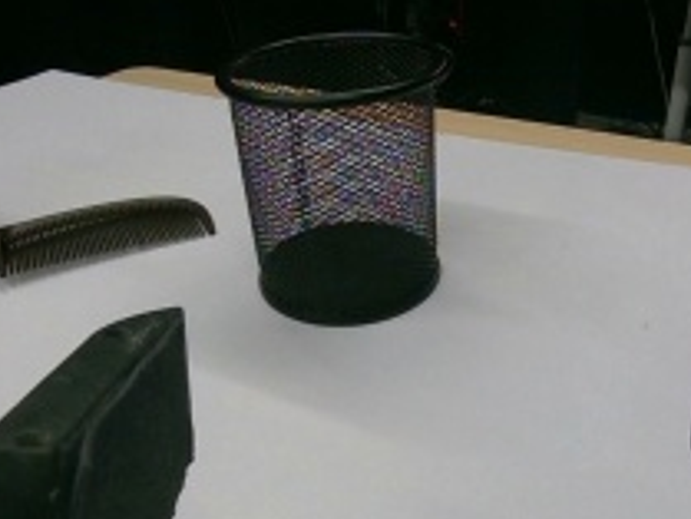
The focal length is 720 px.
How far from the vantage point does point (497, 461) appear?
9.02 inches

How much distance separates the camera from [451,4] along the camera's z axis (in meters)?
2.066

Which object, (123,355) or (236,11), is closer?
(123,355)

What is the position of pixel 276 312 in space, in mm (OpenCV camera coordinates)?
(-30, 23, 315)

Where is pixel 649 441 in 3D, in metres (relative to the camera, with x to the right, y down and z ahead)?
(0.101, 0.061, 0.231)

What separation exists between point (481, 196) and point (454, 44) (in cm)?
180.5

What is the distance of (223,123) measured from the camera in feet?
1.734

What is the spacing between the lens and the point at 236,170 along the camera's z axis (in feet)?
1.483

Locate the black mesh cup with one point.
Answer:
(338, 173)

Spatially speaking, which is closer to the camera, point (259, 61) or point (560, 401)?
point (560, 401)

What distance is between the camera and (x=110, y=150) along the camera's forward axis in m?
0.500

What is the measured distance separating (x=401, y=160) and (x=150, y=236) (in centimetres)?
16.3

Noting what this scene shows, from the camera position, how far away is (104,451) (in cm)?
7.1

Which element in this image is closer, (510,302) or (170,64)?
(510,302)

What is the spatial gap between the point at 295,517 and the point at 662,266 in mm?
205

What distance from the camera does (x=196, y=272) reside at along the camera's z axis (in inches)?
13.79

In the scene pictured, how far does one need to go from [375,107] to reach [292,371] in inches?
4.09

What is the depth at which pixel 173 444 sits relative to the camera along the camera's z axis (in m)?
0.091
